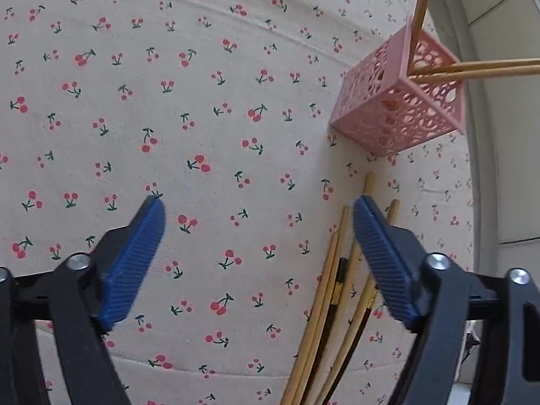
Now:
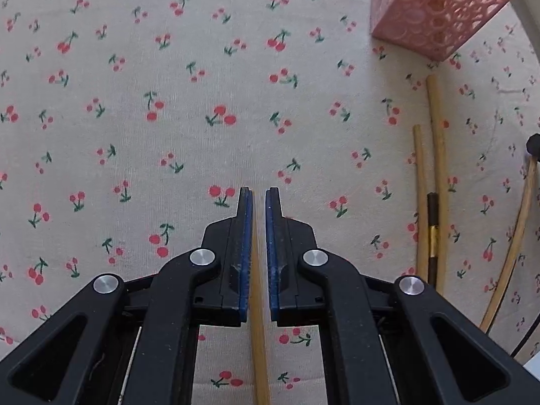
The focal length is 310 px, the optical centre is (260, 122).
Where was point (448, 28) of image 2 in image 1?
[392, 138]
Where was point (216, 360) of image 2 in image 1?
[155, 345]
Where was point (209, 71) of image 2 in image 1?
[197, 123]
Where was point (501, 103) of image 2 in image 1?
[421, 199]
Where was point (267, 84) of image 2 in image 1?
[239, 146]
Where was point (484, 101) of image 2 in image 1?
[407, 195]
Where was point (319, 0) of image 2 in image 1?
[298, 84]
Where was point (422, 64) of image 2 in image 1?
[363, 156]
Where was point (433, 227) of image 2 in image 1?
[338, 283]
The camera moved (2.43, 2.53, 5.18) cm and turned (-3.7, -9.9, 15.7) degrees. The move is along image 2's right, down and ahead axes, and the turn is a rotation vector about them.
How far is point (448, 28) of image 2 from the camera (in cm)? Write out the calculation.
Match in image 1: (392, 138)
Lens distortion: too large to triangulate
Estimated depth: about 17.7 cm
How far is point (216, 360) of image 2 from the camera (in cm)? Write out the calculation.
Match in image 1: (155, 345)
Lens distortion: too large to triangulate
Estimated depth: about 13.0 cm
